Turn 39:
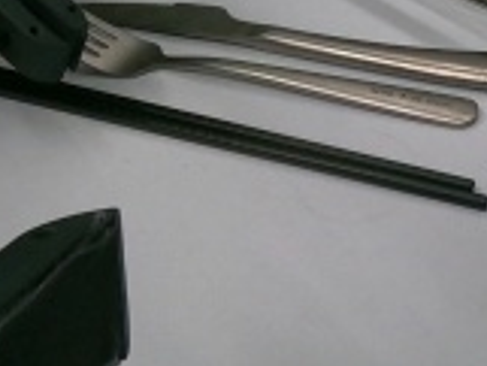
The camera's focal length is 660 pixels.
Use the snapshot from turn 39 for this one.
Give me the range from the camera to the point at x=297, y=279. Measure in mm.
The depth is 187mm.
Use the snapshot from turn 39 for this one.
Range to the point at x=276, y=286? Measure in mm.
Approximately 188mm.
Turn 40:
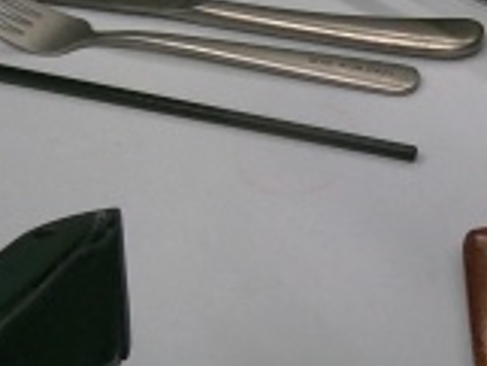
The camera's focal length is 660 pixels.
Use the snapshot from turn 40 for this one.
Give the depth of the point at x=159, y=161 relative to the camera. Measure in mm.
Depth: 214mm.
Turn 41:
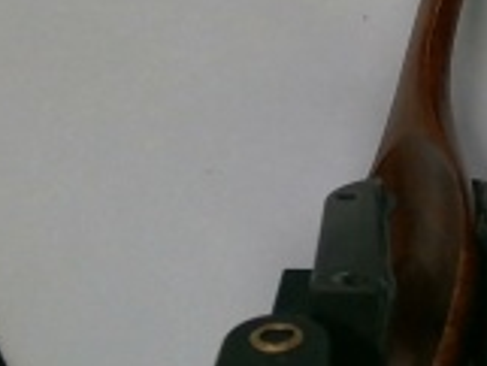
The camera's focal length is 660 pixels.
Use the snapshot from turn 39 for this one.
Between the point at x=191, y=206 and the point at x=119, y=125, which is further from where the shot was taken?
The point at x=119, y=125 is further away.
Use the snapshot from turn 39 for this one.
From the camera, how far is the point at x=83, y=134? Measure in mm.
Somewhere near 258mm.
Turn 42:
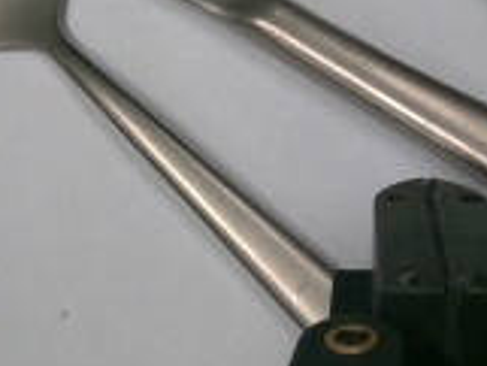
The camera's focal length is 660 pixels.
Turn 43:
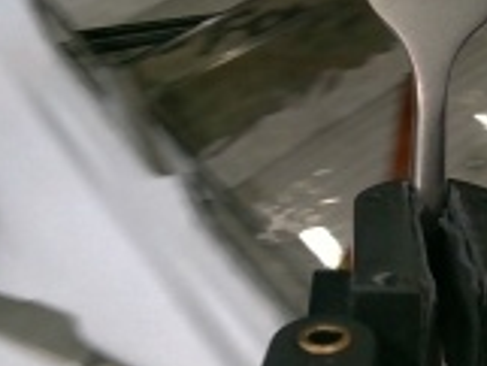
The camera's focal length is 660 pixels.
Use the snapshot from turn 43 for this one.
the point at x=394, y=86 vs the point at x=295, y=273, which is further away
The point at x=394, y=86 is further.
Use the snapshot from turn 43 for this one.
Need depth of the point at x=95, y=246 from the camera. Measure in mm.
Estimated at 340mm.
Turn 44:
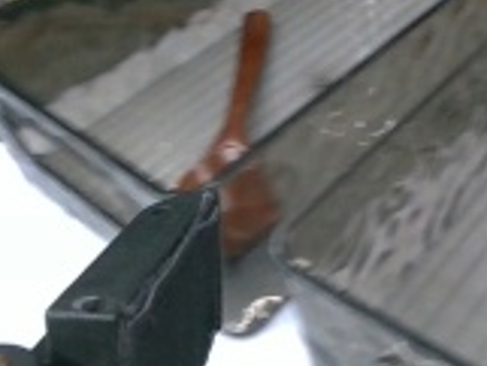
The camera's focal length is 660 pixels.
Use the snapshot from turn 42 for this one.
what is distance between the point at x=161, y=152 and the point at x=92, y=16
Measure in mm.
Estimated: 38mm.
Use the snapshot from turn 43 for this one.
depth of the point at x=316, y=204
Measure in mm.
326mm or so.
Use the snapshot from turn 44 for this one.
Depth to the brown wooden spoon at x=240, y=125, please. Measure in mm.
It's 299mm away.
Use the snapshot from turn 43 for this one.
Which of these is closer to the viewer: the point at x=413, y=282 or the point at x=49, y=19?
Pretty sure it's the point at x=413, y=282.
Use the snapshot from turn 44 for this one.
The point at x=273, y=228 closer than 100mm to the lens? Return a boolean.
False
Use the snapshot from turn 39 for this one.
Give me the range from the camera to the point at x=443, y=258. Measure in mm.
It's roughly 177mm from the lens.
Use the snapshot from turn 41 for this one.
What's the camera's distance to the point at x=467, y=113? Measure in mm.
Somewhere near 120mm.
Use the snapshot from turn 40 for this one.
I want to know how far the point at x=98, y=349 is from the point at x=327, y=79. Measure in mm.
My estimate is 154mm.
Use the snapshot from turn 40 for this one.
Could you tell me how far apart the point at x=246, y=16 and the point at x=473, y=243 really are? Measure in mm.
130mm or so.
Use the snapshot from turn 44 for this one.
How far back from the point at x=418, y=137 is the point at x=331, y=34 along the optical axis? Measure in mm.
The gap is 158mm.
